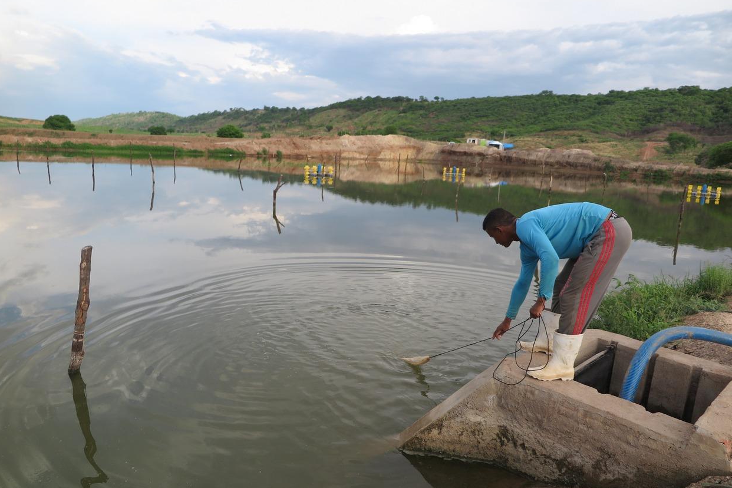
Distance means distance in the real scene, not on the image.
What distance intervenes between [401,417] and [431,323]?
2.76 m

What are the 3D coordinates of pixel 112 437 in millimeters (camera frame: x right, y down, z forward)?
(-2306, 1758, 4587)

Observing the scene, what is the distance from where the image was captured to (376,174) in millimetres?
43515

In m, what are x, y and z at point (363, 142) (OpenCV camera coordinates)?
(-0.25, -12.02, 59.64)

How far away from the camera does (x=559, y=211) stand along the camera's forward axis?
13.2ft

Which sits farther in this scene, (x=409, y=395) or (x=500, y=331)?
(x=409, y=395)

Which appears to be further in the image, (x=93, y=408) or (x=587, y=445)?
(x=93, y=408)

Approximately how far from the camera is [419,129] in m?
77.4

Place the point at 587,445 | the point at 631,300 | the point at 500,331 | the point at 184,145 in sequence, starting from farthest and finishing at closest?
the point at 184,145 → the point at 631,300 → the point at 500,331 → the point at 587,445

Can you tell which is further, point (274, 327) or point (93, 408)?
point (274, 327)

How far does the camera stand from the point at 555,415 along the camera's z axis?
385 centimetres

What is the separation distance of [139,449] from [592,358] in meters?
4.23

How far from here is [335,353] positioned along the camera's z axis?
6405 millimetres

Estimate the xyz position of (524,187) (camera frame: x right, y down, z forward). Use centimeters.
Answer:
(1111, -400, 3533)

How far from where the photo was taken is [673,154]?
48380 mm

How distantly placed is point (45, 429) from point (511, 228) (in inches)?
179

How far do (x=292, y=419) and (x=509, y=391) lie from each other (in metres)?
2.14

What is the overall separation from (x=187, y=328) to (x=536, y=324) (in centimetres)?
528

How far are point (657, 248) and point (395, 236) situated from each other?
8107 mm

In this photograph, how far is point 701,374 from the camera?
14.6ft

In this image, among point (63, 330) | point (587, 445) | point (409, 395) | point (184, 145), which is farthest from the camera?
point (184, 145)

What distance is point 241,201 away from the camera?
2141 cm

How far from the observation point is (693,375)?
4.47 meters
